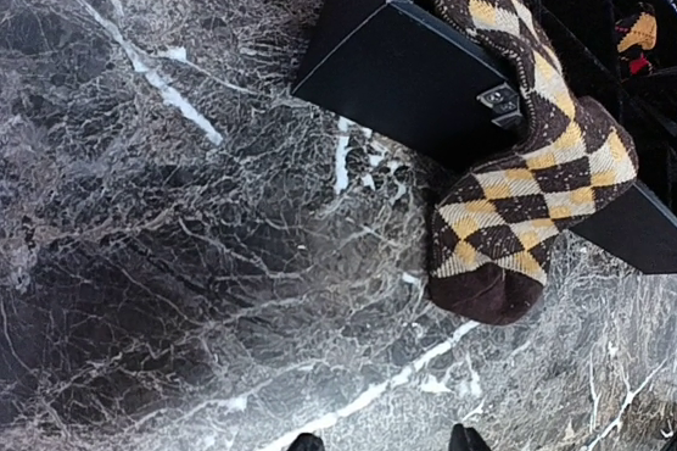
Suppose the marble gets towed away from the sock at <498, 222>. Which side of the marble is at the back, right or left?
Right.
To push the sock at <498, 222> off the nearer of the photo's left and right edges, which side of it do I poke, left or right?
Left.
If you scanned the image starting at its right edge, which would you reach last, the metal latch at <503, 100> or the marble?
The marble.
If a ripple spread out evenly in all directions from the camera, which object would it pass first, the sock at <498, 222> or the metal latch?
The metal latch.
